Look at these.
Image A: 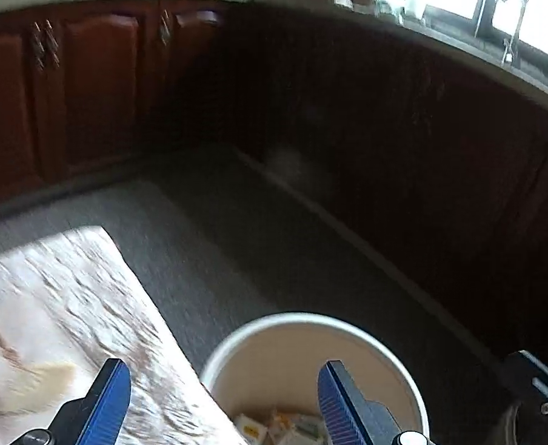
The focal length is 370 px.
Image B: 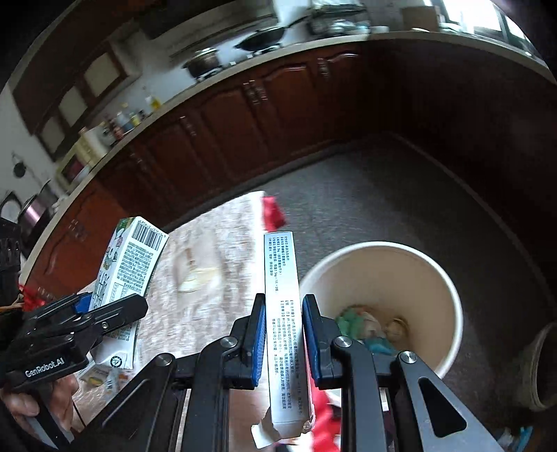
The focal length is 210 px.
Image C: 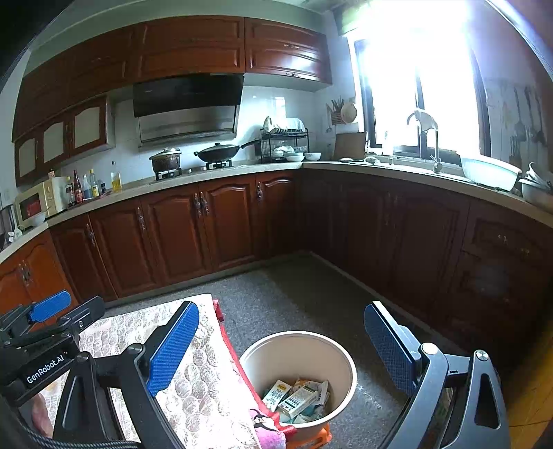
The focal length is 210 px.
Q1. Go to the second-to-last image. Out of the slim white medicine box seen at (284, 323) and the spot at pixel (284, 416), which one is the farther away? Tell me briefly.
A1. The farther one is the slim white medicine box seen at (284, 323).

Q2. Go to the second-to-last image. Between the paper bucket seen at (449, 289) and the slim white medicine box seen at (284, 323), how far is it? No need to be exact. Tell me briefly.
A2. About 29 cm, straight-line.

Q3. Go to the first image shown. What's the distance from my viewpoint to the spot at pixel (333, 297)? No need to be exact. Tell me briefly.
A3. Maybe 113 cm.

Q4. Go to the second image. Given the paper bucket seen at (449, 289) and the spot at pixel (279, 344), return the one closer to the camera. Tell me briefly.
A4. The spot at pixel (279, 344), I think.

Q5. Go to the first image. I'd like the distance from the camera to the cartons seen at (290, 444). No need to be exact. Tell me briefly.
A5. 49 cm or so.

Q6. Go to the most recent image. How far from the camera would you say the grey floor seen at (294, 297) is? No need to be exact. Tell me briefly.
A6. Approximately 136 cm.

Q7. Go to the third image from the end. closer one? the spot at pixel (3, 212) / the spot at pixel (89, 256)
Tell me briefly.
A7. Should be the spot at pixel (89, 256).

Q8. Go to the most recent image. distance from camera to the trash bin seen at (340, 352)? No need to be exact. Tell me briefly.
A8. I'd say 45 cm.

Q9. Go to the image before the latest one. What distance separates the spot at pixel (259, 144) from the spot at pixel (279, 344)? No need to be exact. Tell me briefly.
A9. Close to 130 cm.

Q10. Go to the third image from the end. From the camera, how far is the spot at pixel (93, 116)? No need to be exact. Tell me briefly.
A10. It's 115 cm away.

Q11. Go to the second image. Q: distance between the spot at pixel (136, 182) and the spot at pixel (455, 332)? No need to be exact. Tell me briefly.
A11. Straight line: 162 cm.

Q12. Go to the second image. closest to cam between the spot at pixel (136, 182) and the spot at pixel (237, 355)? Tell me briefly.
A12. That would be the spot at pixel (237, 355).

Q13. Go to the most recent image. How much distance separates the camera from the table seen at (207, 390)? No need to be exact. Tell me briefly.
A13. I'd say 27 cm.

